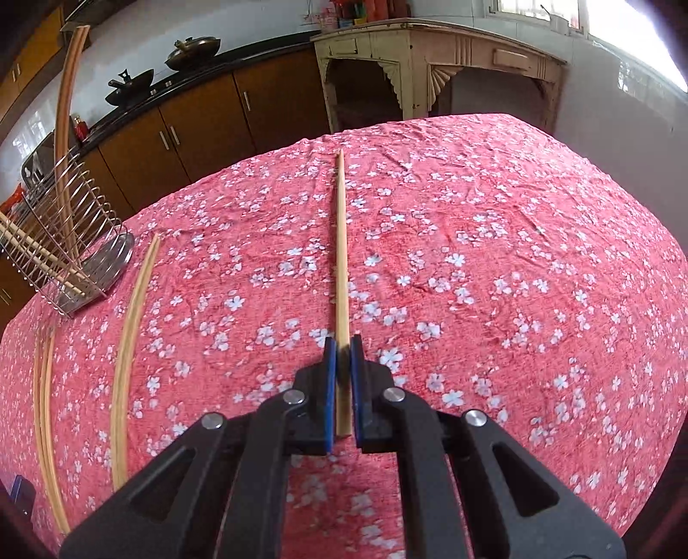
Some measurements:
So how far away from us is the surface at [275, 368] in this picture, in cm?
12.1
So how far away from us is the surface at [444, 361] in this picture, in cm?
11.3
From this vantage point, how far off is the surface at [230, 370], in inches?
4.8
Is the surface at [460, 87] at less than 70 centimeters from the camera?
No.
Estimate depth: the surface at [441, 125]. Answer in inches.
11.6
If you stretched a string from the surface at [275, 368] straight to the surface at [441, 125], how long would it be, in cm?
34.9
